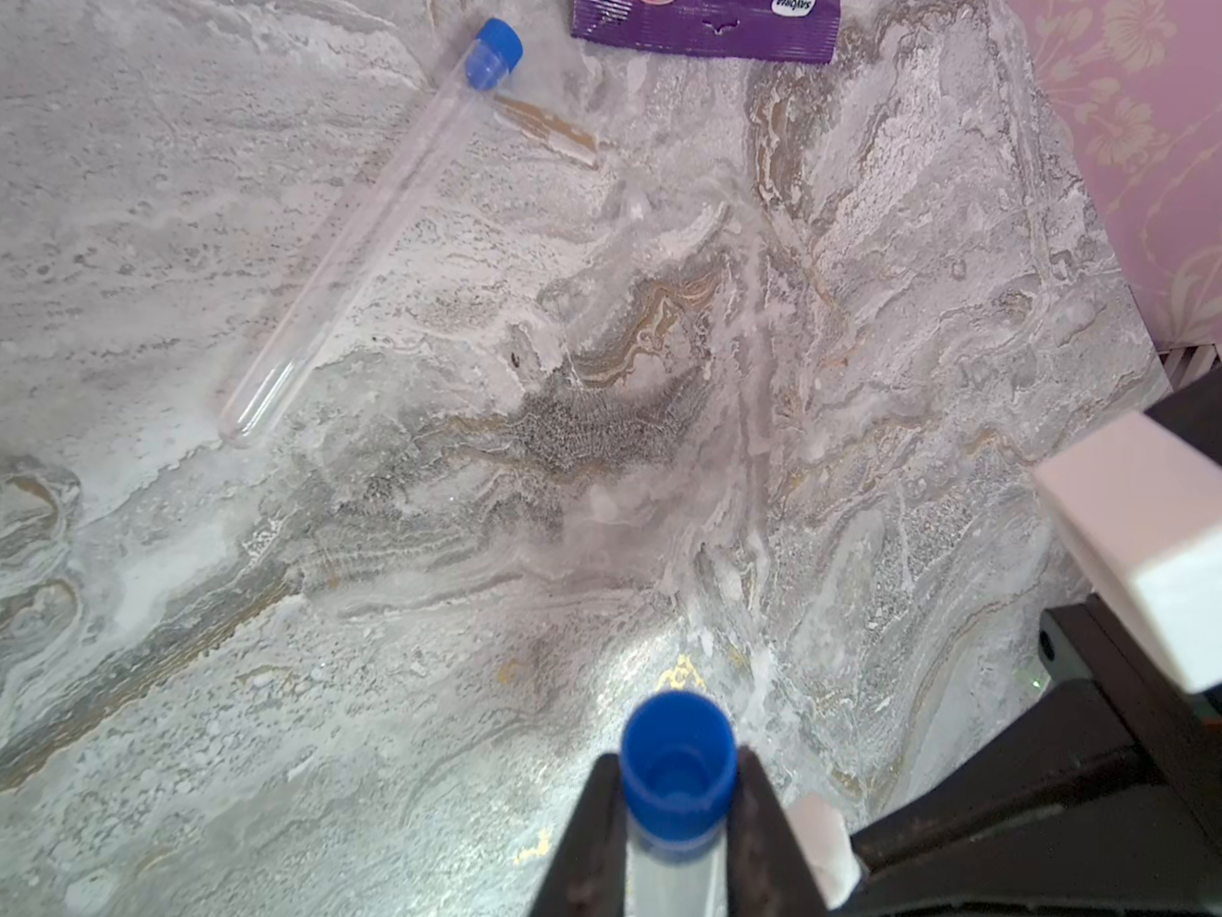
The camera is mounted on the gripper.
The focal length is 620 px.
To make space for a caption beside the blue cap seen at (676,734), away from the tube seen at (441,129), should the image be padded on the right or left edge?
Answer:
right
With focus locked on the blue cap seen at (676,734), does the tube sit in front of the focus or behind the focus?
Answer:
behind the focus
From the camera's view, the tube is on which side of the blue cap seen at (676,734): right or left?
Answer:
left
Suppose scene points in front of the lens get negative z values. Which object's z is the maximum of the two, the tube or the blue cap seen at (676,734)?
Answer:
the blue cap
